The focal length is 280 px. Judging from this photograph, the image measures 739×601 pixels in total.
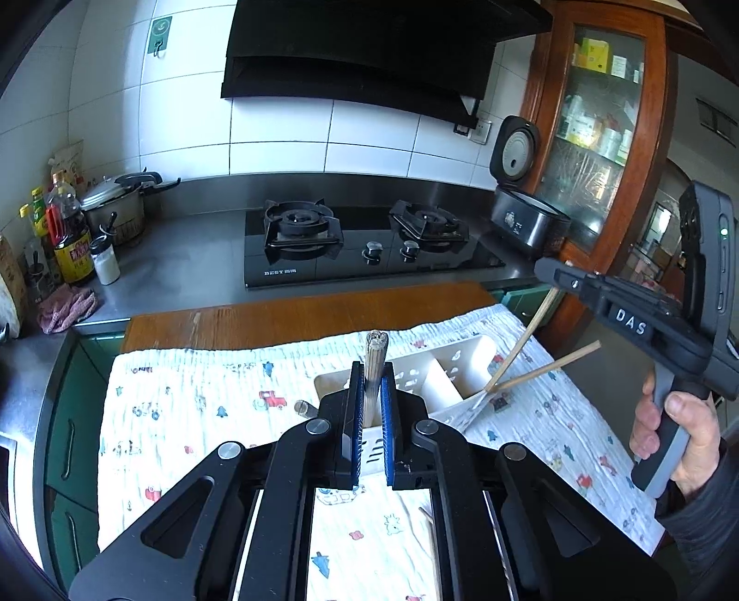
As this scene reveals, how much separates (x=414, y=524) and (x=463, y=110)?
1192 millimetres

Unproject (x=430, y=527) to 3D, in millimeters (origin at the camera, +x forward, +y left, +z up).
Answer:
(237, -65, -255)

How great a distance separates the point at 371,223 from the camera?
906mm

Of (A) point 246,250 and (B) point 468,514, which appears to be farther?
(A) point 246,250

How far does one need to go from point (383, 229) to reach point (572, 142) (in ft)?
3.08

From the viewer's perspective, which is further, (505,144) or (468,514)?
(505,144)

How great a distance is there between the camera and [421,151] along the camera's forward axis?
99.3cm

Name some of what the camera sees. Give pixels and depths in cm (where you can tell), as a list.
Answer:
- wood handle [375,365]: 11.0 cm
- white printed cloth [185,407]: 30.3 cm
- white compartmented holder [444,375]: 27.2 cm
- loose wooden stick [435,551]

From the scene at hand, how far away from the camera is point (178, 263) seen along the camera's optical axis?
1.870 feet

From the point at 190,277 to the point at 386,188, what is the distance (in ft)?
2.49

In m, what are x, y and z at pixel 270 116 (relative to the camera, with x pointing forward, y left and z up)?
(0.728, 0.323, 0.578)

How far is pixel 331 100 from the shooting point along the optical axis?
30.04 inches

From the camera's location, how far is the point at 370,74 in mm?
698

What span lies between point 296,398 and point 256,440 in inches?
3.21

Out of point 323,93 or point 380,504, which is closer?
point 380,504

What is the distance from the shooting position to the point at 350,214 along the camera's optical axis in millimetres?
941

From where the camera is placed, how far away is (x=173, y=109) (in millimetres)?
571

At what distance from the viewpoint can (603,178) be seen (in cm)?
77.5
